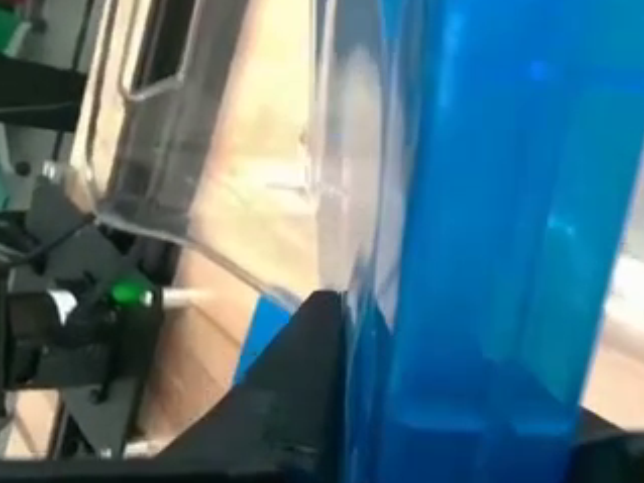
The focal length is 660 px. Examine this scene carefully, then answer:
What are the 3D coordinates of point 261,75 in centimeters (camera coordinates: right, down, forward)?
(-3.3, -8.9, 34.7)

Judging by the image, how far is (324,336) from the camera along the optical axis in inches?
3.40

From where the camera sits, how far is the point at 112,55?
1.556ft

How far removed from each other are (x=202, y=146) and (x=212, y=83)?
0.037 meters

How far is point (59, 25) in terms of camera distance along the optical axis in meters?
2.886

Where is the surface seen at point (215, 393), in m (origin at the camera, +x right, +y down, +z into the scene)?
(-0.059, 0.083, 0.365)

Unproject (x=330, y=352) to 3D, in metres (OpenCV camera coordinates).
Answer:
(0.001, 0.014, 0.081)

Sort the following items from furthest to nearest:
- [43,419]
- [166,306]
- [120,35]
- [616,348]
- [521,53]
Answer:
[43,419], [120,35], [166,306], [616,348], [521,53]

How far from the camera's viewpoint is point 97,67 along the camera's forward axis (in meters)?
0.497

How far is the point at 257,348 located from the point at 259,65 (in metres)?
0.149

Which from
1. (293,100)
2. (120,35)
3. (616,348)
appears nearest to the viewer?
(616,348)

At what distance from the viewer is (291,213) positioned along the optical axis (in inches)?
12.77

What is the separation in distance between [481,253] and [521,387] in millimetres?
11

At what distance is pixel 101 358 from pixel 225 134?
0.160 meters

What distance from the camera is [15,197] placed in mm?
2909

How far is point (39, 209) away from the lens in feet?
1.694

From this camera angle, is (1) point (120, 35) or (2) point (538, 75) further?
(1) point (120, 35)

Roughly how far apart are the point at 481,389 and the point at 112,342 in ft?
1.253

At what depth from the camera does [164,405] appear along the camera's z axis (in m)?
0.402

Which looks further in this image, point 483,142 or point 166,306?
point 166,306

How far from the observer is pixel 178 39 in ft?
1.305

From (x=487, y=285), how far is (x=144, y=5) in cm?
44.1

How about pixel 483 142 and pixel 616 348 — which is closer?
pixel 483 142
